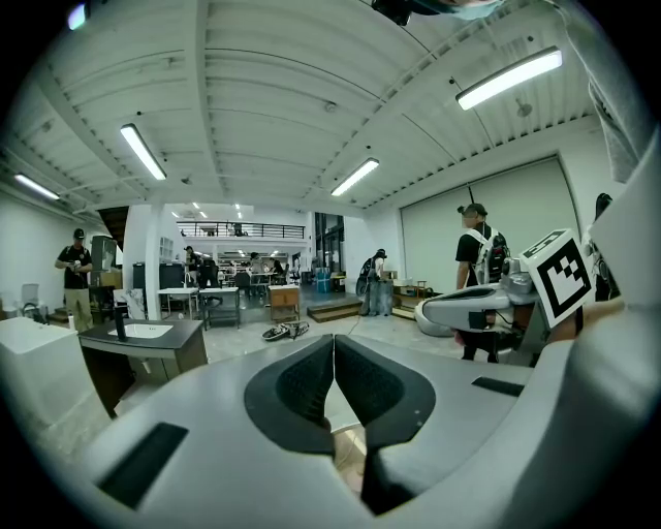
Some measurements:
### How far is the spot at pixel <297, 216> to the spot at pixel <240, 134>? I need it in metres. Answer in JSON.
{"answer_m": 4.012}

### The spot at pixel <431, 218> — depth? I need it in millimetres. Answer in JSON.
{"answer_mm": 3152}

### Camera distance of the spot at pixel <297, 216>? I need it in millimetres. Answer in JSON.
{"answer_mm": 5603}

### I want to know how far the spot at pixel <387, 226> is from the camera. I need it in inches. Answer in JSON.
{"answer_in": 158.1}

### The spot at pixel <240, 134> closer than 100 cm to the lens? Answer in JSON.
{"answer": false}

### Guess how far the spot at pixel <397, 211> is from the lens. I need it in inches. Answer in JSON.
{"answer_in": 148.8}

